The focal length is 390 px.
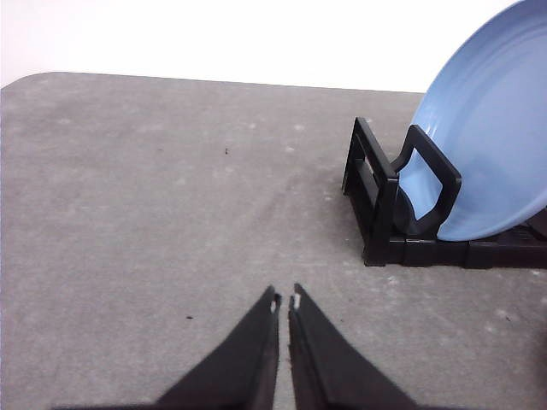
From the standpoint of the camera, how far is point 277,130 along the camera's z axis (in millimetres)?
534

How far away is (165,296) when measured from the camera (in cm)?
26.8

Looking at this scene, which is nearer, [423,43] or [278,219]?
[278,219]

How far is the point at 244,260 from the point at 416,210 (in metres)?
0.158

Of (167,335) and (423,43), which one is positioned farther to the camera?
(423,43)

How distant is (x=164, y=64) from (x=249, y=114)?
228mm

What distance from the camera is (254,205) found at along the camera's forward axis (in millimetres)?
373

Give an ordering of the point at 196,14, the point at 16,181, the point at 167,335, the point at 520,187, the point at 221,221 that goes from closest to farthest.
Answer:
the point at 167,335, the point at 520,187, the point at 221,221, the point at 16,181, the point at 196,14

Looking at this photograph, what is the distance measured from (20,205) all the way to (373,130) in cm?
43.5

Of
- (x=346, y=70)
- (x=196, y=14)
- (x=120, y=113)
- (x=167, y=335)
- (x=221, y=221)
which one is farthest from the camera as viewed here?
(x=346, y=70)

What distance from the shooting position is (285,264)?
1.001 feet

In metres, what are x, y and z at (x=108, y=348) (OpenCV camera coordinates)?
(-0.105, 0.086, 0.232)

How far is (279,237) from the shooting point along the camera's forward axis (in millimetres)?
334

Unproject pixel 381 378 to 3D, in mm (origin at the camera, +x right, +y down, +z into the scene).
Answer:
(19, 34, 76)

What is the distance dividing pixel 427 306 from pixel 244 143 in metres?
0.301

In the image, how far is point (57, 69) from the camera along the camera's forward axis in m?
0.694

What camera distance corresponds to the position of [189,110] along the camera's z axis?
572mm

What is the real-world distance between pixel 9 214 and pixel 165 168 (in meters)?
0.145

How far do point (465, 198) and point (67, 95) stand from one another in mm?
571

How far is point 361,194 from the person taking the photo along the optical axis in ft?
1.164

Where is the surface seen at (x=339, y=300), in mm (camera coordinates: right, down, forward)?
(39, 69, 278)

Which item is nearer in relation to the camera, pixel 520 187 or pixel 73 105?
pixel 520 187

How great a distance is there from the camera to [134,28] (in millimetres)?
659
